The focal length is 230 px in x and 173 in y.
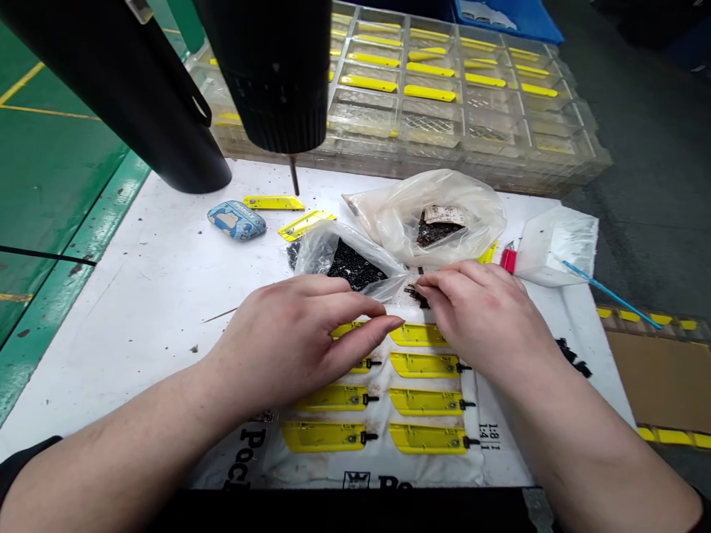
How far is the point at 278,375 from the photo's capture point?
0.130 m

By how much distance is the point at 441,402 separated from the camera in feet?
0.788

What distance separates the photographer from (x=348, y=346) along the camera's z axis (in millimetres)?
157

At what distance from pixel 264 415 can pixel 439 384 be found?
178 mm

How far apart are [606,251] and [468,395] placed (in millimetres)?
1947

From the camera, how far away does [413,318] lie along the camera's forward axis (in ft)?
0.887

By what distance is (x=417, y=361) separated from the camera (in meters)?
0.252

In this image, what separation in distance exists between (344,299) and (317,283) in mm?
26

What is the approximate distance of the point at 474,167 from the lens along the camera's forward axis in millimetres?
345

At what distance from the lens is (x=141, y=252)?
252 millimetres

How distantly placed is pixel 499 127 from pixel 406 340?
0.409 metres

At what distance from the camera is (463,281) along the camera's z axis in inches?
8.63

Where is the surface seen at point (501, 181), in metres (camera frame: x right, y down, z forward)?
(0.221, -0.172, 0.370)

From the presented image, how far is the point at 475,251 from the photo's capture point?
291 mm

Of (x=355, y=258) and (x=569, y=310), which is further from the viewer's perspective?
(x=569, y=310)

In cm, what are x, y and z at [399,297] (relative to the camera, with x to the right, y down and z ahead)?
(5.2, 4.9, 28.2)

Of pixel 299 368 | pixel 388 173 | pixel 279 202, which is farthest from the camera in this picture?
pixel 388 173

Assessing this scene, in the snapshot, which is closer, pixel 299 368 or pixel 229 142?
pixel 299 368

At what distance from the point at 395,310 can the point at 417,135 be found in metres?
0.297

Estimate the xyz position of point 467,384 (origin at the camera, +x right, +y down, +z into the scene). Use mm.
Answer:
(119, 167, 254)

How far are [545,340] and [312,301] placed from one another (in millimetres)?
189

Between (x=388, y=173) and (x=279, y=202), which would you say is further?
(x=388, y=173)

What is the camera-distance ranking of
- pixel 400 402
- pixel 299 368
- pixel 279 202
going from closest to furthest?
pixel 299 368, pixel 400 402, pixel 279 202
